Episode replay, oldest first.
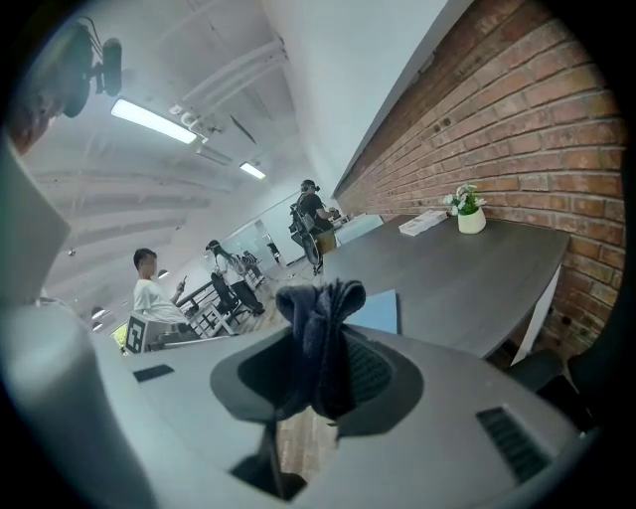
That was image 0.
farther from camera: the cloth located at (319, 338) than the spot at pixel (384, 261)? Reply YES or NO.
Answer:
NO
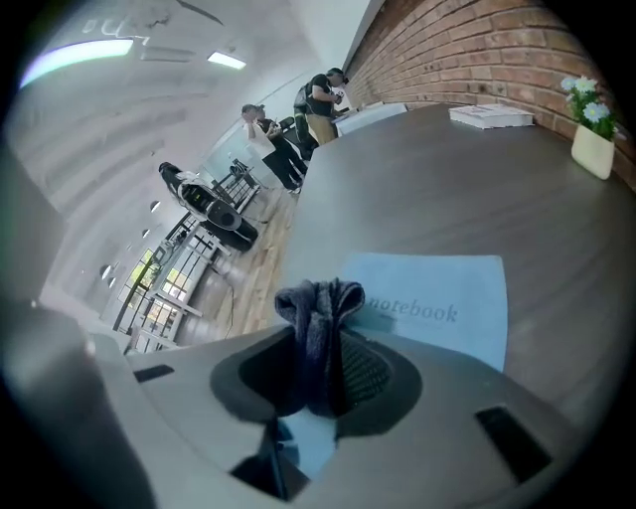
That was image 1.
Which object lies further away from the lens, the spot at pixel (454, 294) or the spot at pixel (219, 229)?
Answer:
spot at pixel (219, 229)
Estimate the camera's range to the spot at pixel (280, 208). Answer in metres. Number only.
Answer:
2.53
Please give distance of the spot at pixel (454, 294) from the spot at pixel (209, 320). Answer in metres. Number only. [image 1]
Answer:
2.19
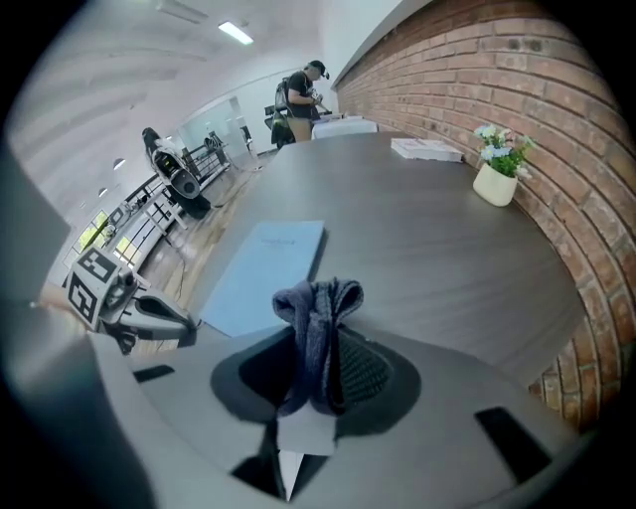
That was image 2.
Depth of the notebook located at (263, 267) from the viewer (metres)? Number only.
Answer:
0.22
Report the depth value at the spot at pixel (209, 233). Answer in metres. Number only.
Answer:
1.75
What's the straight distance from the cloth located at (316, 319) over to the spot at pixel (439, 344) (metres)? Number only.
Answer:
0.15
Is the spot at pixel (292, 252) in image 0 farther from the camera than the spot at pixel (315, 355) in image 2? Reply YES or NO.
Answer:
YES
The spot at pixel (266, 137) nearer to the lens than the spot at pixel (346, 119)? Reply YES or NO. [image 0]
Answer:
NO
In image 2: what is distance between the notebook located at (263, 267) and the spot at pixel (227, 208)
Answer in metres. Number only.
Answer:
2.42
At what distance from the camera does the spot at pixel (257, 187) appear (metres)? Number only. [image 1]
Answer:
4.32
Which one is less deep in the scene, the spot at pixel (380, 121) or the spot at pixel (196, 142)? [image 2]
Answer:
spot at pixel (380, 121)
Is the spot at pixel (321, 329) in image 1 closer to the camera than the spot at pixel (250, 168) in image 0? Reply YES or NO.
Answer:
YES
